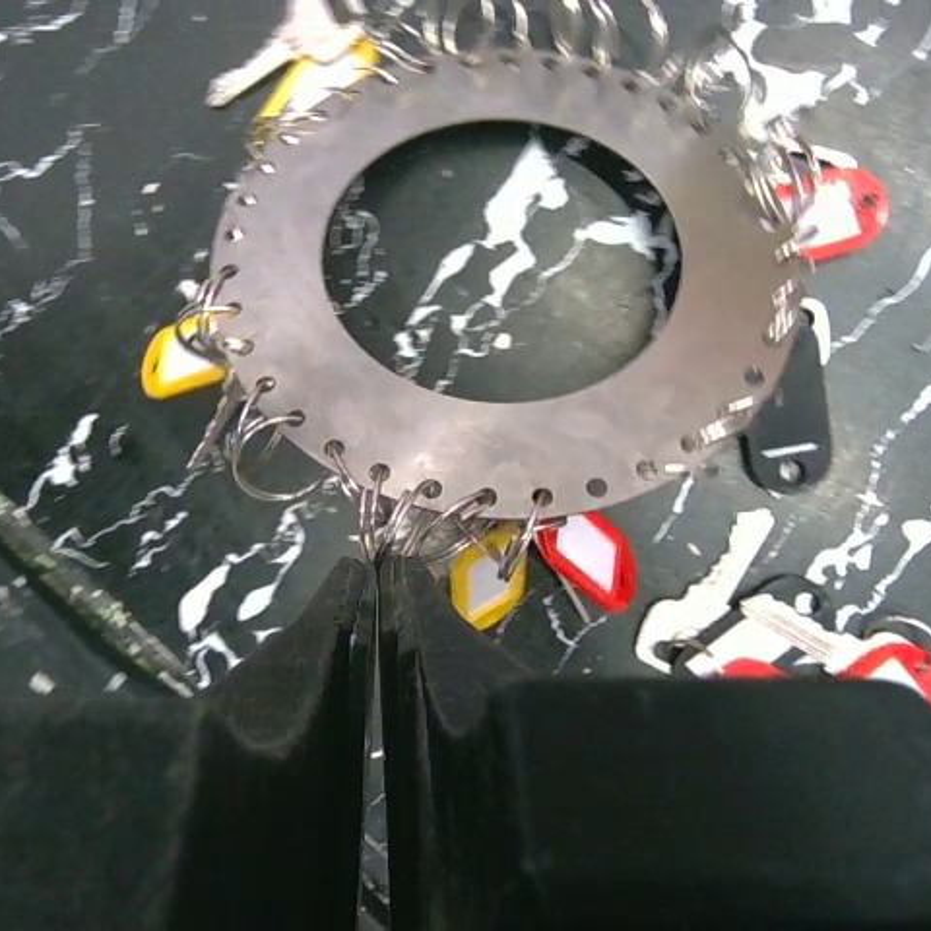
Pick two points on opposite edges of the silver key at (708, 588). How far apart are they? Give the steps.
Real span ≈ 5.3 cm
Edges: (641, 661), (772, 521)
Span in the image = √((772 - 641)² + (661 - 521)²) = 192 px
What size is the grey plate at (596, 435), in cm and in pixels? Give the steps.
Real span ≈ 12.8 cm
Edges: (241, 309), (798, 261)
Span in the image = √((798 - 241)² + (309 - 261)²) = 559 px
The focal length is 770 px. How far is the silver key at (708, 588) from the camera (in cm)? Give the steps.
Depth = focal length · real span / span in the image = 770 · 5.3 / 192 = 21.3 cm
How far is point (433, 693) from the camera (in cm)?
7.7
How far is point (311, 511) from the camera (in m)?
0.235
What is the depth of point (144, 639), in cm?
25.1
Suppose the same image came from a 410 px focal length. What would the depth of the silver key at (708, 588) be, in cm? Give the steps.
Depth = focal length · real span / span in the image = 410 · 5.3 / 192 = 11.3 cm
